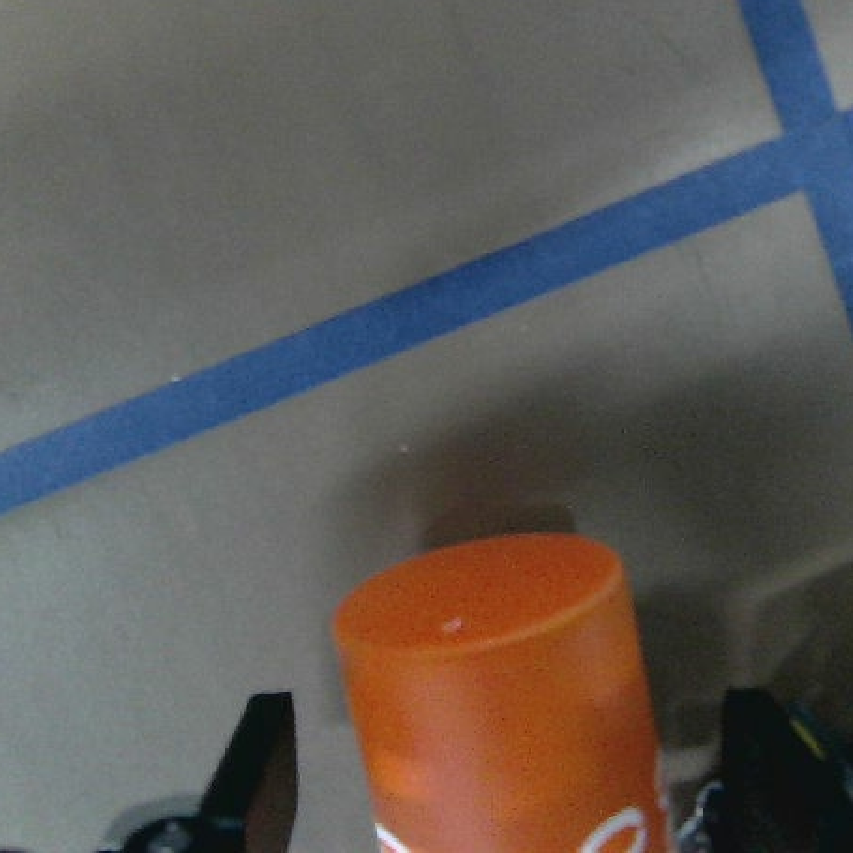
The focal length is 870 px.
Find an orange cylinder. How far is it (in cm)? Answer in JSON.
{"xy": [492, 660], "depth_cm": 11.3}
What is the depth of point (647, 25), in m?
0.145
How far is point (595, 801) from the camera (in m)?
0.117
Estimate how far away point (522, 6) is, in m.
0.144
